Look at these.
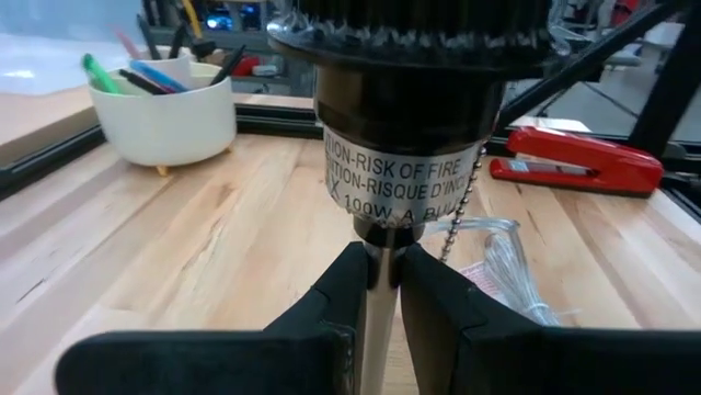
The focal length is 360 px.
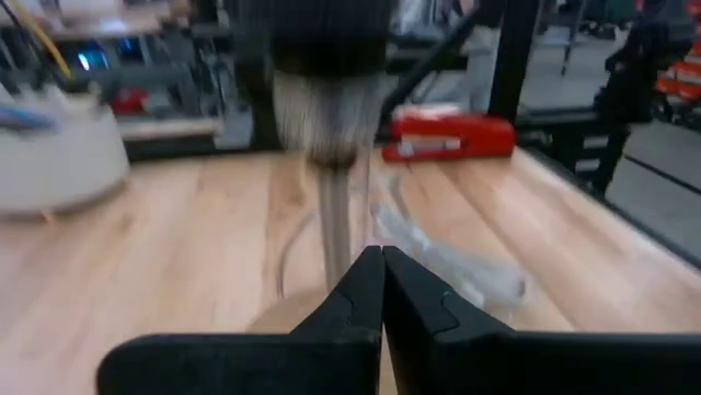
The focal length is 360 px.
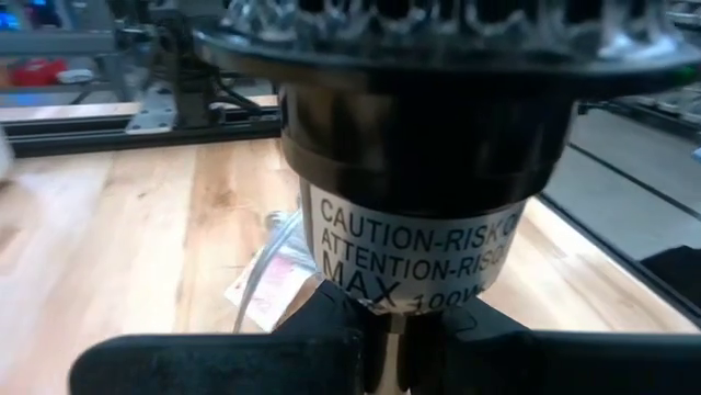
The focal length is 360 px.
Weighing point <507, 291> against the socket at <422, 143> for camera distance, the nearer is the socket at <422, 143>.
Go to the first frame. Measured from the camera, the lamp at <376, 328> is 10.3 cm away.
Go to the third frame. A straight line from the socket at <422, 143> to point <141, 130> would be 46.6 cm long.
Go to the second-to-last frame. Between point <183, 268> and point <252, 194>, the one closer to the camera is point <183, 268>.
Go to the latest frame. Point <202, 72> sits 44.0 cm from the camera.
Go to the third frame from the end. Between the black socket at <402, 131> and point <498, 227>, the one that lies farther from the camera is point <498, 227>.
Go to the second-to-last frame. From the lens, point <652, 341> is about 3.5 cm away.
